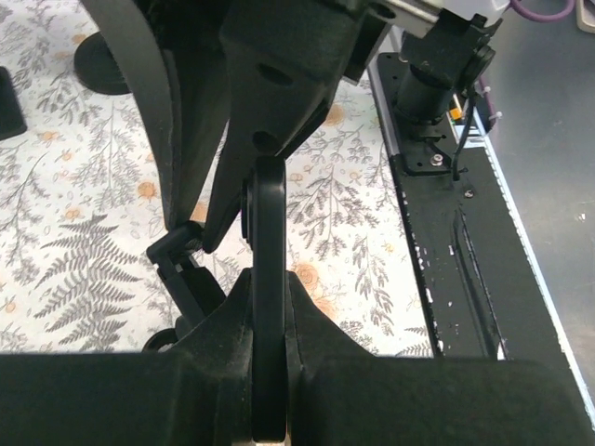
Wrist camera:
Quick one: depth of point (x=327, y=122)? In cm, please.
Roughly 50.6 cm.
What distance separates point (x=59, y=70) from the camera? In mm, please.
Around 507 mm.
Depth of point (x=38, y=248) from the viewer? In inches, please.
Around 15.4 in.
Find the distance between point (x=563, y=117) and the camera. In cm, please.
54.2 cm from the camera.
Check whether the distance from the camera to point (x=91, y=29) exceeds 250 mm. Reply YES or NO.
YES
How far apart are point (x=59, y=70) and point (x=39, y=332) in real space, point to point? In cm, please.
Around 34.6 cm, point to point.
